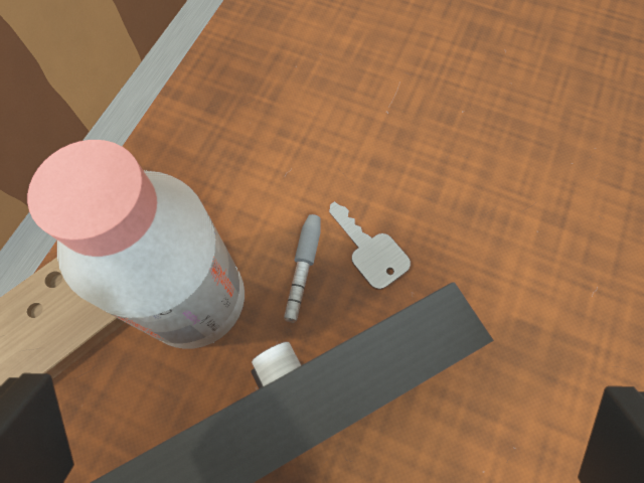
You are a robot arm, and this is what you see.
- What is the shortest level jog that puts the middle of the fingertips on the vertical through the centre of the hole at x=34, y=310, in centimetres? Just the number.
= 14.3
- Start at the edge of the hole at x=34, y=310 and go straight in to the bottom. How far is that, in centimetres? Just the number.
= 0.3
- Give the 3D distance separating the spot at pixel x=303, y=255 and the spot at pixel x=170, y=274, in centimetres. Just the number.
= 9.0
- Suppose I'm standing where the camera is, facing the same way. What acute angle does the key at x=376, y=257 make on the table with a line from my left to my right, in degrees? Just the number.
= 53
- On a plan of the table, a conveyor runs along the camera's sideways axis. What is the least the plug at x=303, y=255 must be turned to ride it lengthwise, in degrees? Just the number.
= 78
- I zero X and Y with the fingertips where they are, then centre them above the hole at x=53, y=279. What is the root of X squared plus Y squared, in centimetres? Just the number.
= 14.3
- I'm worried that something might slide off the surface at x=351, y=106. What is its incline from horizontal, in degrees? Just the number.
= 0
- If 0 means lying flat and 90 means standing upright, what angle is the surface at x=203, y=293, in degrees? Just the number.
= 90
